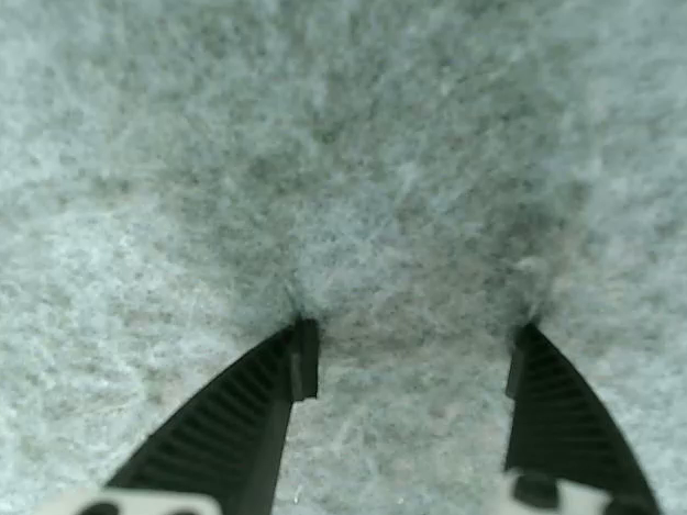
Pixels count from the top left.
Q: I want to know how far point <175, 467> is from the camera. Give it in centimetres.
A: 8.5
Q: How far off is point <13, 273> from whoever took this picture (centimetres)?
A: 12.6
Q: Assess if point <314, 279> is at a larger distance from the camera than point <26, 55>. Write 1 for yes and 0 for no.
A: 1
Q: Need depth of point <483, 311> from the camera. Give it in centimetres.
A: 13.2
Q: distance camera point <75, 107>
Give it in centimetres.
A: 10.4
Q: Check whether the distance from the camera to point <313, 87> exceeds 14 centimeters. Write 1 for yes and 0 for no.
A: 0
